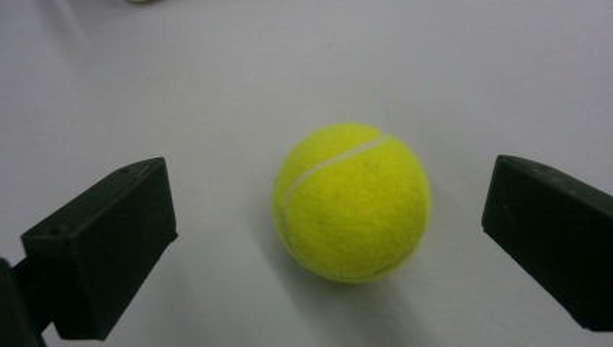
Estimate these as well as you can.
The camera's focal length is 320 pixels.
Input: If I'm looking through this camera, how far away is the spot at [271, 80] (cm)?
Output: It's roughly 22.0 cm from the lens.
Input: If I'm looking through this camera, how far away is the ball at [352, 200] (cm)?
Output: It's roughly 10.6 cm from the lens.
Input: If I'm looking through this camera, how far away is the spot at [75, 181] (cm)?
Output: It's roughly 18.6 cm from the lens.
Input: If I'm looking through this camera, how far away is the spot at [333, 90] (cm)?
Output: It's roughly 21.3 cm from the lens.
